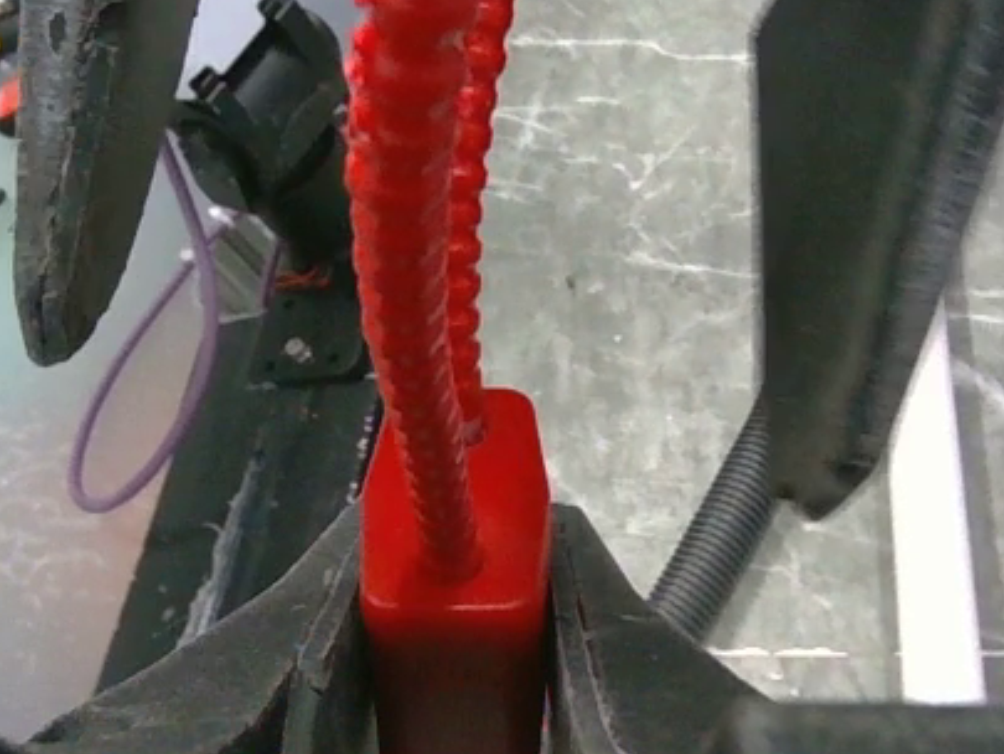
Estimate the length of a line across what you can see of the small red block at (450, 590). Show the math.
True size ≈ 1.8 cm
Endpoints: (363, 590), (546, 590)
Size in pixels = 546 - 363 = 183 px
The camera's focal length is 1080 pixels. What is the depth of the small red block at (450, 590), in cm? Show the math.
Depth = focal length · true size / size in pixels = 1080 · 1.8 / 183 = 10.6 cm
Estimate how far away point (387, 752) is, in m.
0.12
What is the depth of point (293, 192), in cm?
54.8
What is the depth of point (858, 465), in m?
0.10
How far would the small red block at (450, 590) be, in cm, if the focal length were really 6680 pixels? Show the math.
Depth = focal length · true size / size in pixels = 6680 · 1.8 / 183 = 65.7 cm
